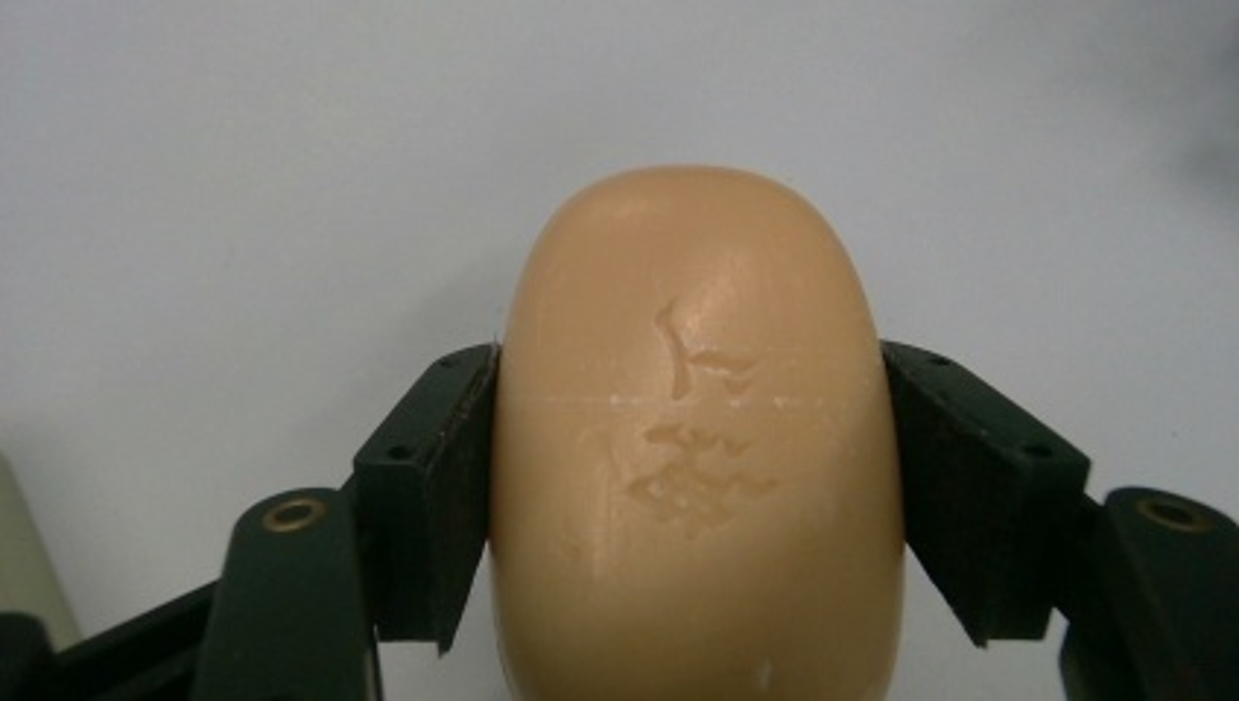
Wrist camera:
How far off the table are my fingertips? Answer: 4.2 centimeters
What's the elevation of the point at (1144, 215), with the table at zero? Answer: 0.0 centimeters
